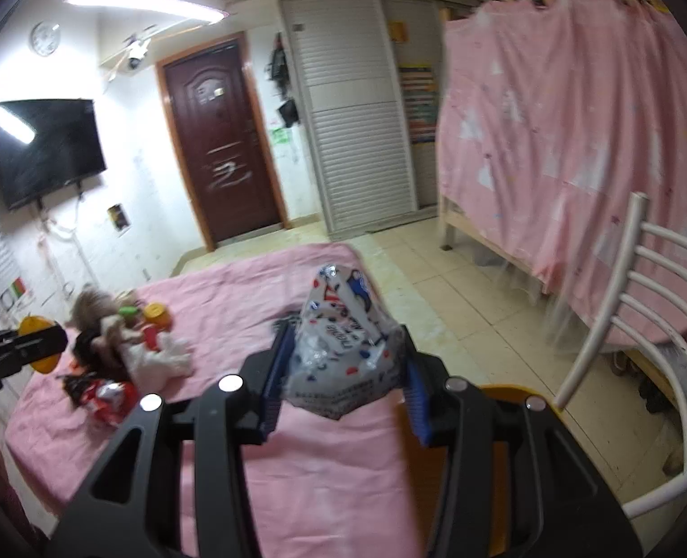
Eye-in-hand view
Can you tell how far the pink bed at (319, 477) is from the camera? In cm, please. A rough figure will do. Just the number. 14
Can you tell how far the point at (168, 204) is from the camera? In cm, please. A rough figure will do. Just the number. 225
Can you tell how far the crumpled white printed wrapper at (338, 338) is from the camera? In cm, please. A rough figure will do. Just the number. 10
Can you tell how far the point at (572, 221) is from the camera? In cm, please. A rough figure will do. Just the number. 74
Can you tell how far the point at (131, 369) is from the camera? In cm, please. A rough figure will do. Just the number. 20
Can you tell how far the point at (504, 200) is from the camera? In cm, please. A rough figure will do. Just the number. 111
